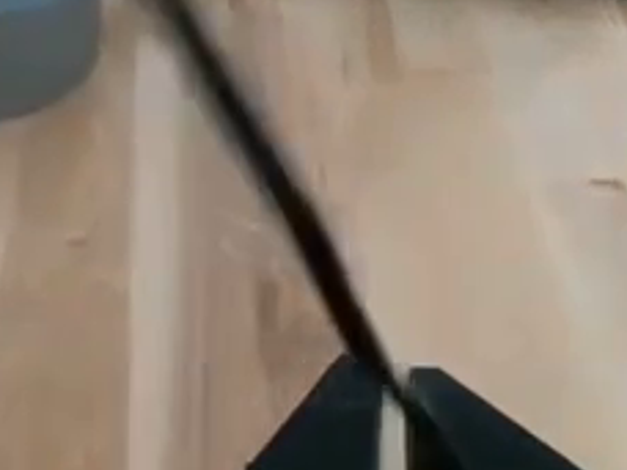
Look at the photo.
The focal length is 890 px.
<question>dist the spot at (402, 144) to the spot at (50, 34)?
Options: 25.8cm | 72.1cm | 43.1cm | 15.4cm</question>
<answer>15.4cm</answer>
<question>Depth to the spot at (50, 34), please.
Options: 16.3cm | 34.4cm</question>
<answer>34.4cm</answer>
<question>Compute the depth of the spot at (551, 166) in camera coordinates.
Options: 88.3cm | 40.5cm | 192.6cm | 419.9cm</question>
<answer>40.5cm</answer>
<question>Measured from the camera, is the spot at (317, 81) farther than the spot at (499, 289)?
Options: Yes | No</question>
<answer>Yes</answer>
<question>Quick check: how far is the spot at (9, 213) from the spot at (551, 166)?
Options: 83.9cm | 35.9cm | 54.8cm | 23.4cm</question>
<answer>23.4cm</answer>
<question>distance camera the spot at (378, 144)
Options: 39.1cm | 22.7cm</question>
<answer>39.1cm</answer>
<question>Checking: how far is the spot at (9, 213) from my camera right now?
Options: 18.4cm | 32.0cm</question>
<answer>32.0cm</answer>
